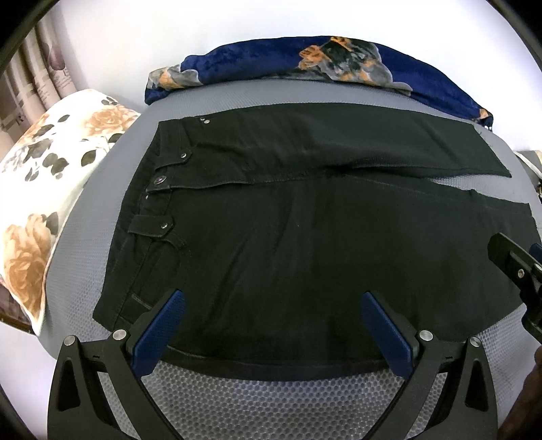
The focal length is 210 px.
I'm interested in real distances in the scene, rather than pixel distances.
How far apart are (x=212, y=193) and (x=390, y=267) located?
0.663 feet

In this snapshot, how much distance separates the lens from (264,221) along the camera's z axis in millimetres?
205

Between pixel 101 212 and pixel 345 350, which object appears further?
pixel 101 212

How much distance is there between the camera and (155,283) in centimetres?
17.6

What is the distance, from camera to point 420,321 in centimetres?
14.2

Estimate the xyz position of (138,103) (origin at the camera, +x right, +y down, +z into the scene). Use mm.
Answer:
(-479, -454, 538)

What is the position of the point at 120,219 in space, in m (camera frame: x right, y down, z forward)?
(-0.195, -0.012, 0.219)

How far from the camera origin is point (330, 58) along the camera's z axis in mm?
336

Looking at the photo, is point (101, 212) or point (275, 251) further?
point (101, 212)

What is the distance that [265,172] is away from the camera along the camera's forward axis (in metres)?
0.228

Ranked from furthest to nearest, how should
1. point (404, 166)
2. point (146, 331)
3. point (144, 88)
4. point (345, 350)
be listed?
point (144, 88) → point (404, 166) → point (345, 350) → point (146, 331)

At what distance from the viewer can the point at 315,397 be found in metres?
0.122

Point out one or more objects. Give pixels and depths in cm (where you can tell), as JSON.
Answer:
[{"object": "grey mesh mattress", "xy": [271, 399]}, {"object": "blue floral blanket", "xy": [304, 64], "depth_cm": 35.4}, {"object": "floral pillow", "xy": [43, 190]}]

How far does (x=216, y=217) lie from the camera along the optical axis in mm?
210

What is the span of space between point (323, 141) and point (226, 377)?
278mm

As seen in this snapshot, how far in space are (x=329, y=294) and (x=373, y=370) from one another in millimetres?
81

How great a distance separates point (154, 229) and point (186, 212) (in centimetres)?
4.2

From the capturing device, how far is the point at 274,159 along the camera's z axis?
0.226 m
